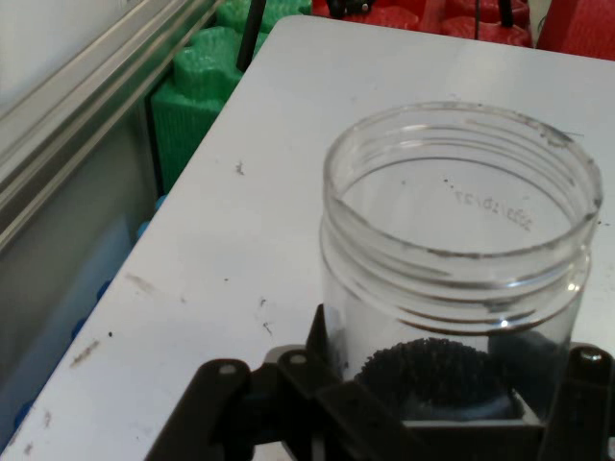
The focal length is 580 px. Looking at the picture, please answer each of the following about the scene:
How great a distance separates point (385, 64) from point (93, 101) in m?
0.278

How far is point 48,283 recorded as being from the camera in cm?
64.2

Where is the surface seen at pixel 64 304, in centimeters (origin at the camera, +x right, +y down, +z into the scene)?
(-28.4, 8.7, 68.5)

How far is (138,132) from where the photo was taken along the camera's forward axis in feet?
2.542

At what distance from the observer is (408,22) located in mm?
784

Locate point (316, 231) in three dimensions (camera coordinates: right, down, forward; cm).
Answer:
(0.6, 0.1, 39.0)

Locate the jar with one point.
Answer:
[460, 279]

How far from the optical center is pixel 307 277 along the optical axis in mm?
359

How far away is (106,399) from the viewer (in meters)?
0.291

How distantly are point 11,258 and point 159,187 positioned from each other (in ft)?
0.919

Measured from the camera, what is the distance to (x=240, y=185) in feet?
1.384

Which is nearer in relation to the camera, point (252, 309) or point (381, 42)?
point (252, 309)

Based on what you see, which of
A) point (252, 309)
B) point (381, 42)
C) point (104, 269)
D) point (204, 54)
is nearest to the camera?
point (252, 309)

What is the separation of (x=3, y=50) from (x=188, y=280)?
0.305 m

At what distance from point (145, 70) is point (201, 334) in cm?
39.3

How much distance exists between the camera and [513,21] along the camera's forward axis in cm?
81.9

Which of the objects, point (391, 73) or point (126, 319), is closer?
point (126, 319)

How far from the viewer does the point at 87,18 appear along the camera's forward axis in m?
0.616
